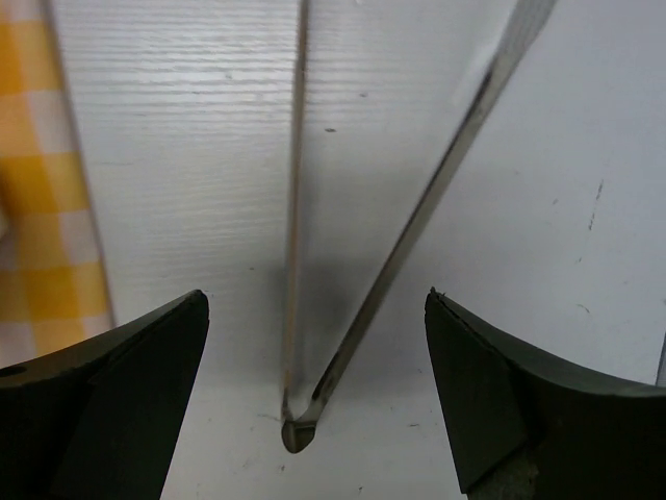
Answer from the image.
Q1. Which has the larger distance to the camera, the spot at pixel (562, 448) or the spot at pixel (22, 358)? Return JSON.
A1. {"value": "spot at pixel (22, 358)"}

Q2. Where in the image do you see the tabletop, and how far from the camera (in centimetres)? Return JSON.
A2. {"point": [188, 156], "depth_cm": 18.9}

Q3. Is the spot at pixel (462, 224) nearer than 10 cm to the camera or not? Return JSON.
A3. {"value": false}

